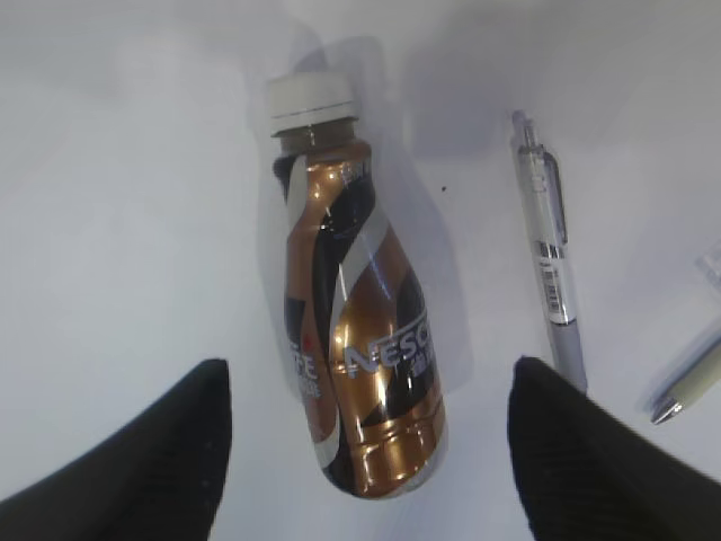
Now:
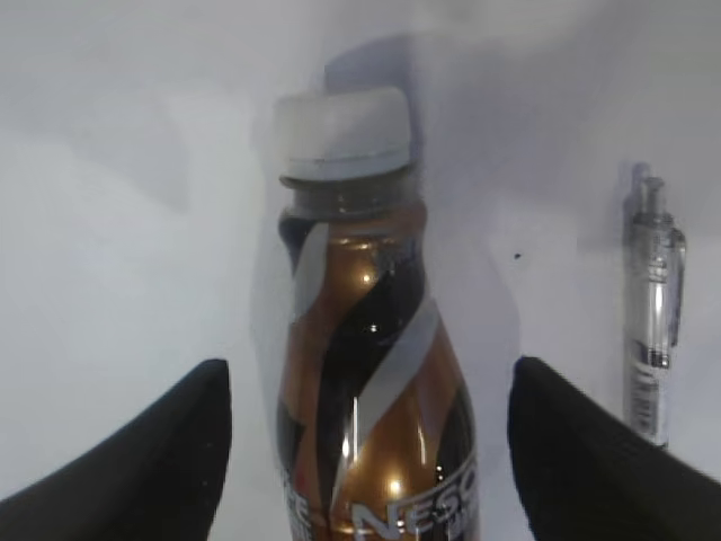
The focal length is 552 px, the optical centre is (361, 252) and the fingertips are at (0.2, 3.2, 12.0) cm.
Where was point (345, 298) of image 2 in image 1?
[322, 205]
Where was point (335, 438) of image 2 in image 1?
[326, 303]
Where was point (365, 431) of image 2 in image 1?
[346, 295]
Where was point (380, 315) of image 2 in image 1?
[345, 216]
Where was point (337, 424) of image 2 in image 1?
[326, 293]
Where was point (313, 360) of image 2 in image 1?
[306, 252]
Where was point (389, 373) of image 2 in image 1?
[356, 254]
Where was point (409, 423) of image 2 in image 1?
[374, 287]
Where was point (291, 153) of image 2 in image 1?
[275, 113]
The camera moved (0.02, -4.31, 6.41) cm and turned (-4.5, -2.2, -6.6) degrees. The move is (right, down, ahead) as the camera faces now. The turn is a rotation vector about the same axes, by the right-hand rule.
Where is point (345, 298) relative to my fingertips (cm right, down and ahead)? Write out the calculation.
Same point in image 1: (322, 205)
Lens distortion: small
Without the rotation = (322, 205) rotated by (4.5, 2.2, 6.6) degrees = (351, 158)
Parallax in y = 158 - 298 = -140 px
Pixels from centre = 158 - 252 = -94 px
Depth = (focal length · move down - pixels from centre · move ahead) / parallax = (552 · (-4.31) - (-94) · 6.41) / (-140) = (-2379.12 - (-602.54)) / (-140) = -1776.58 / (-140) = 12.7 cm
Right of the camera = (x - centre x) · depth / focal length = (345 - 361) · 12.7 / 552 = -0.4 cm
Down from the camera = (y - centre y) · depth / focal length = (298 - 252) · 12.7 / 552 = 1.1 cm
Offset = (right, down, depth) - fingertips = (-0.4, 1.1, 12.7) - (0.2, 3.2, 12.0) = (-0.6, -2.1, 0.7) cm
Would closing now pinch that exact spot? maybe
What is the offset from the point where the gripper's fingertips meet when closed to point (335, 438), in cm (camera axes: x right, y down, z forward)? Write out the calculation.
Same point in image 1: (326, 303)
Lens distortion: small
Without the rotation = (326, 303) rotated by (4.5, 2.2, 6.6) degrees = (344, 256)
Parallax in y = 256 - 438 = -182 px
Pixels from centre = 256 - 252 = 4 px
Depth = (focal length · move down - pixels from centre · move ahead) / parallax = (552 · (-4.31) - 4 · 6.41) / (-182) = (-2379.12 - 25.64) / (-182) = -2404.76 / (-182) = 13.2 cm
Right of the camera = (x - centre x) · depth / focal length = (335 - 361) · 13.2 / 552 = -0.6 cm
Down from the camera = (y - centre y) · depth / focal length = (438 - 252) · 13.2 / 552 = 4.4 cm
Offset = (right, down, depth) - fingertips = (-0.6, 4.4, 13.2) - (0.2, 3.2, 12.0) = (-0.8, 1.2, 1.2) cm
Would closing now pinch that exact spot? maybe
